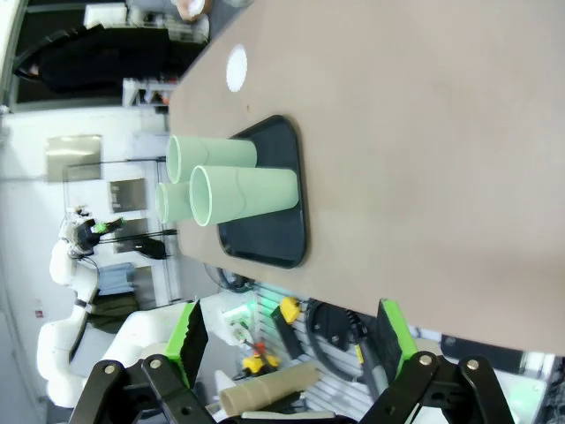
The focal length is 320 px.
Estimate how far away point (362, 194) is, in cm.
41.0
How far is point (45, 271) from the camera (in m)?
3.34
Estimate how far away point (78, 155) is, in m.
3.59
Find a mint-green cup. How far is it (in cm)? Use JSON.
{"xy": [226, 193], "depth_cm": 42.6}
